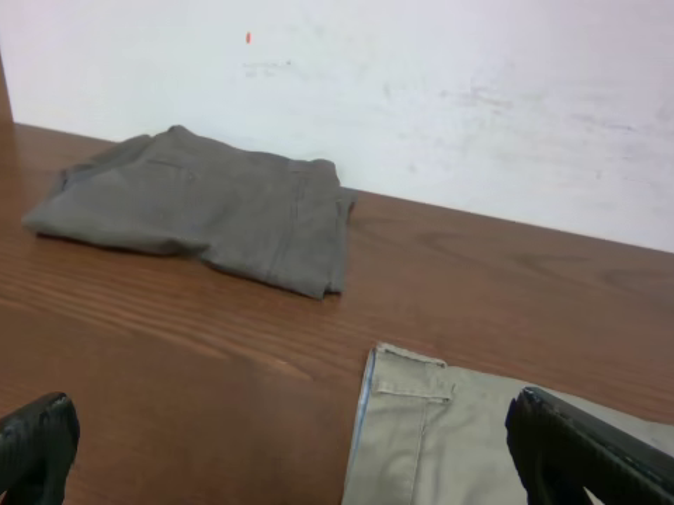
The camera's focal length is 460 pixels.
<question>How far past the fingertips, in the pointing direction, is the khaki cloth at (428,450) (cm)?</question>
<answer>Approx. 11.3 centimeters.</answer>
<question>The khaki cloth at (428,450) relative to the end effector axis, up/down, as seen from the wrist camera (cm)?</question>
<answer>14.4 centimeters down.</answer>
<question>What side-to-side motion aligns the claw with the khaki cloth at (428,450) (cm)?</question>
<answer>7.8 centimeters to the right.</answer>
